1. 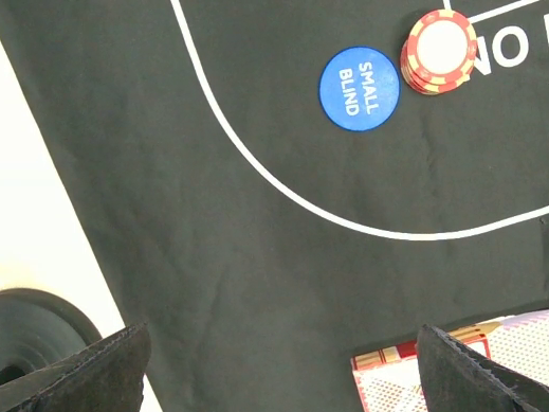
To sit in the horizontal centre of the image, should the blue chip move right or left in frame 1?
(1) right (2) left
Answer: (2)
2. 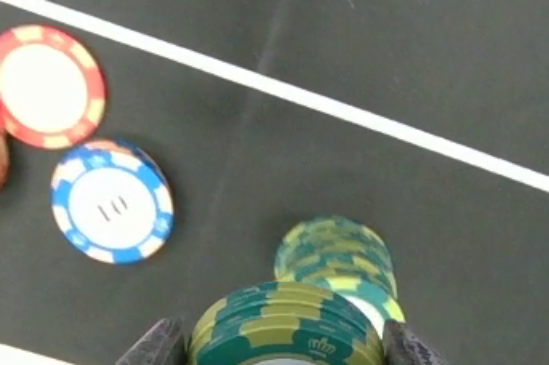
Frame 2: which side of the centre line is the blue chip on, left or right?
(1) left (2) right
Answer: (1)
